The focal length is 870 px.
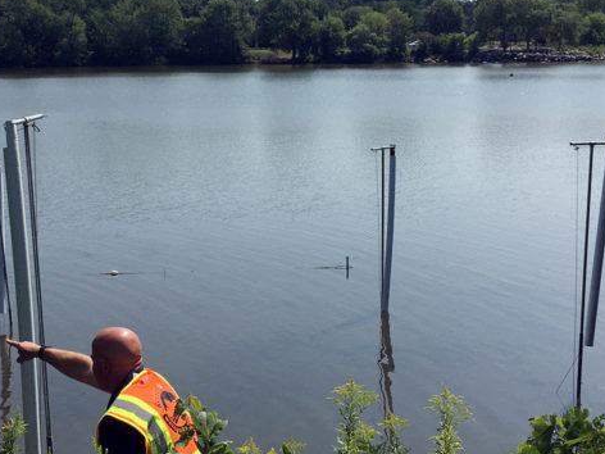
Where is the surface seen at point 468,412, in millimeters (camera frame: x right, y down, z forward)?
(534, 602, 2966)

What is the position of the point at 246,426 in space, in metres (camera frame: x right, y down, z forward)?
(-0.71, 2.47, 11.01)

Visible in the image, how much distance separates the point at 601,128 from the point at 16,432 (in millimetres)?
38729

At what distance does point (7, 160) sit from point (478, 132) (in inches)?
1346

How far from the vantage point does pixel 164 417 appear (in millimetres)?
2232

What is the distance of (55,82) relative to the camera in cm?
7173

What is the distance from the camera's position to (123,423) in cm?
378

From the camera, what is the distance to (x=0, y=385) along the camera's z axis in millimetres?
11911

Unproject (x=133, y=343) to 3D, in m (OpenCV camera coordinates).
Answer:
(-0.83, 0.56, 4.23)

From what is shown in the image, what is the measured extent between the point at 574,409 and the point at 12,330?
12173mm

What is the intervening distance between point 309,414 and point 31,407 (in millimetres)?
5952

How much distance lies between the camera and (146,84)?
234ft

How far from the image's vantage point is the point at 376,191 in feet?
82.3

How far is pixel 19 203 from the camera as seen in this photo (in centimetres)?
574

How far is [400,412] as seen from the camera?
39.6 ft

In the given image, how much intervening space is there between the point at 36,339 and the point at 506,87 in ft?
207

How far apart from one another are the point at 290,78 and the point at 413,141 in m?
45.7

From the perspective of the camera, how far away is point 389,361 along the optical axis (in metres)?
13.6
